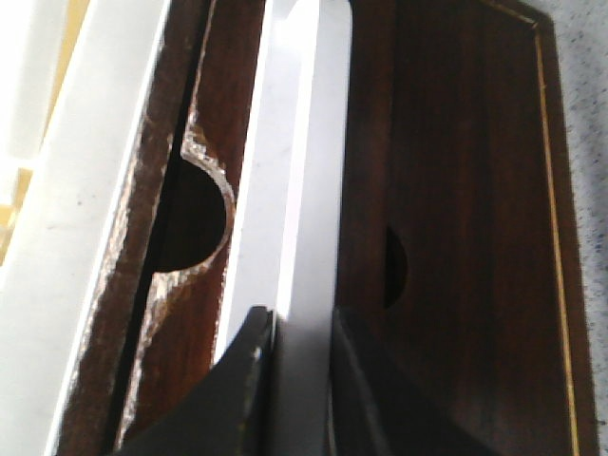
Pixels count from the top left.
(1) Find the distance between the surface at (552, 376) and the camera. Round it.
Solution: 0.20 meters
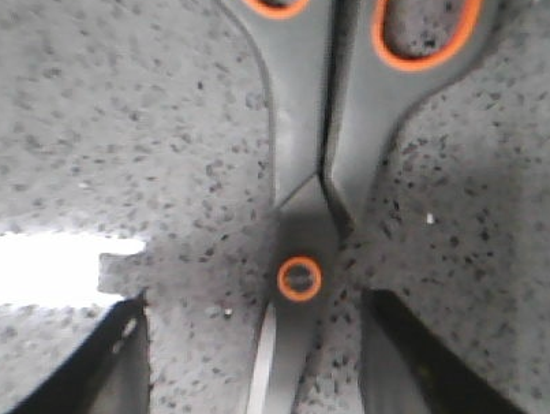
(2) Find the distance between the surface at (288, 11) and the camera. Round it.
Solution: 0.15 meters
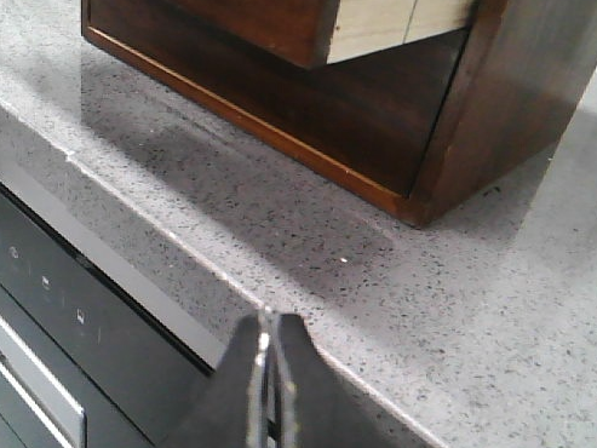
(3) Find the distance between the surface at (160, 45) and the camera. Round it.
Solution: 0.45 meters
